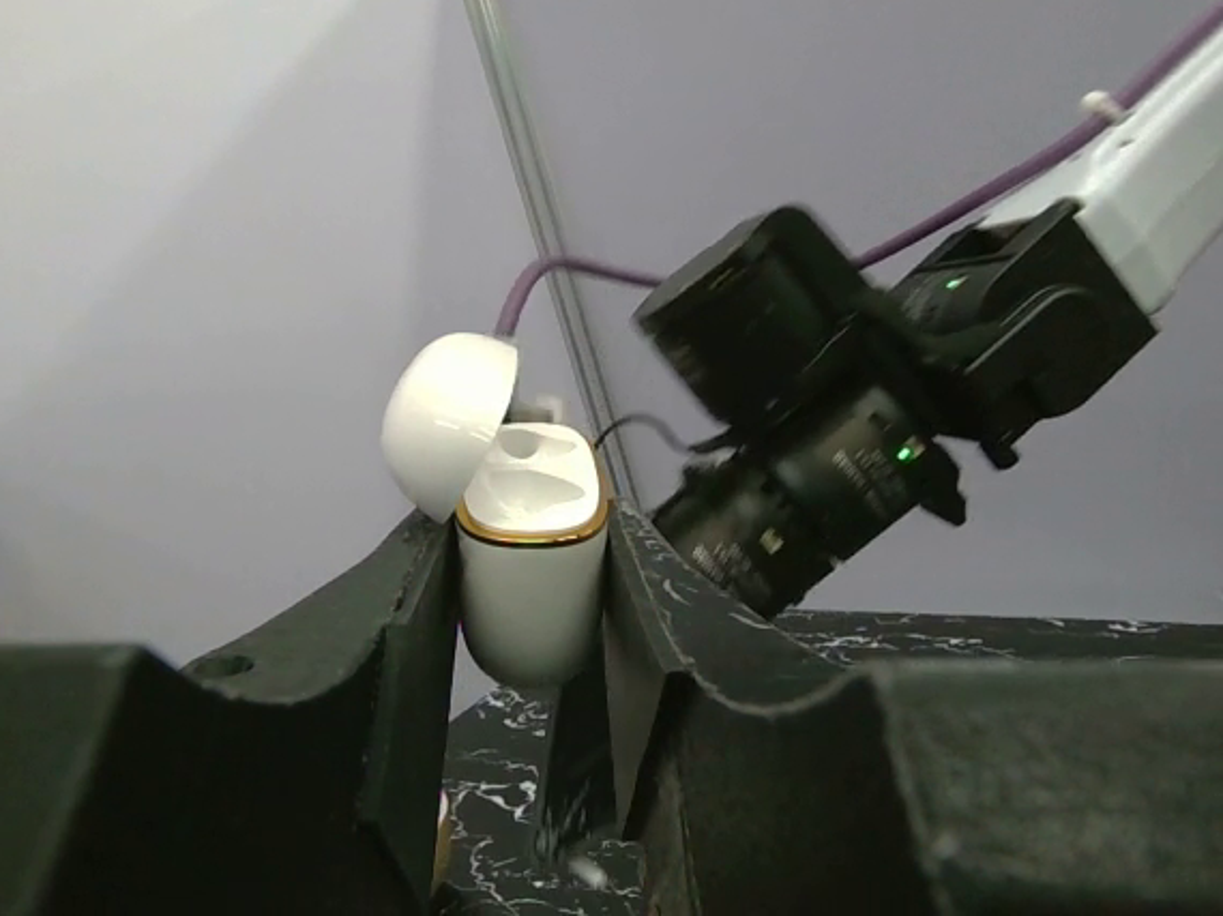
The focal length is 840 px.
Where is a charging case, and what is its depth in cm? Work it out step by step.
Location: (524, 492)
Opposite edges: (438, 339), (583, 665)
Size in pixels = √((583 - 438)² + (665 - 339)²) = 357 px
Actual size ≈ 5.3 cm
Distance = focal length · actual size / size in pixels = 840 · 5.3 / 357 = 12.5 cm
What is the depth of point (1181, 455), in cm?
69.9
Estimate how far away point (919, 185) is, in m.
0.78
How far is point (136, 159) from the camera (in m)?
0.73
